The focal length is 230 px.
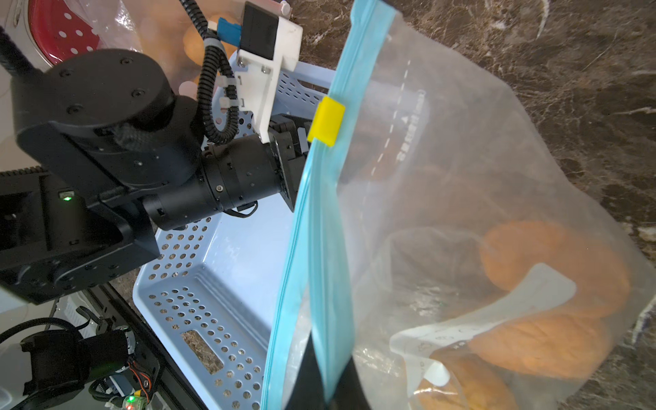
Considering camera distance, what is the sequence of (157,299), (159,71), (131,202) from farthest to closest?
(157,299)
(131,202)
(159,71)

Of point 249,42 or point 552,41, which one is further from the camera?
point 552,41

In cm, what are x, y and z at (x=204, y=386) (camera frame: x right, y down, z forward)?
(-12.6, 17.6, 23.7)

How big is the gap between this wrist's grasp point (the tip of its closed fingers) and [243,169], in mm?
126

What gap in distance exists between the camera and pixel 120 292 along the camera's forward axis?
0.46m

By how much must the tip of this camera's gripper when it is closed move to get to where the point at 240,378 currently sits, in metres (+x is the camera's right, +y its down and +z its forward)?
(-0.098, 0.133, 0.162)

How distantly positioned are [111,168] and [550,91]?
0.36 m

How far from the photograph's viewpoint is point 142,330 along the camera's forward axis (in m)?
0.41

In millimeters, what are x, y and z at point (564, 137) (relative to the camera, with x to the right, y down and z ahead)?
(223, -58, 215)

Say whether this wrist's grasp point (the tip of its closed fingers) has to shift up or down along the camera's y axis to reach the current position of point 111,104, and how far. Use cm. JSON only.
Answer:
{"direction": "up", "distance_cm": 9.5}

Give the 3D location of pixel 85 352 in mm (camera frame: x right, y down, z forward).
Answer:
(-373, 215, 354)

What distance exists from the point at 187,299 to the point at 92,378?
20.8 cm

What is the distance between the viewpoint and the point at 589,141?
0.680 ft

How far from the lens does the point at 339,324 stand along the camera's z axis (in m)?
0.07

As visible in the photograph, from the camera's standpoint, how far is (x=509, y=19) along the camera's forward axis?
246mm

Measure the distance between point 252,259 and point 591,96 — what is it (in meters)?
0.41

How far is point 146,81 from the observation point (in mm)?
120

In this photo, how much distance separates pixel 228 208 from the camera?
18.5 cm

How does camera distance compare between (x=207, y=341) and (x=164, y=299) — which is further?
(x=164, y=299)

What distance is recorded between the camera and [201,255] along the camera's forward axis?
1.198ft

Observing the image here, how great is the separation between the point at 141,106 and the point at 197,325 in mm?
281

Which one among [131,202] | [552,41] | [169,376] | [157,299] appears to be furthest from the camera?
[169,376]

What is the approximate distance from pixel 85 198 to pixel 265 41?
14.3cm

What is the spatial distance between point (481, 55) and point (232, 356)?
43.6 centimetres

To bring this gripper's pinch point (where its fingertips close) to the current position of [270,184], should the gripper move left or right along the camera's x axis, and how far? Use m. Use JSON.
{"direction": "left", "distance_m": 0.046}

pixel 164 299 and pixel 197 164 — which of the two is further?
pixel 164 299

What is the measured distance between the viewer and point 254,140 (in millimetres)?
179
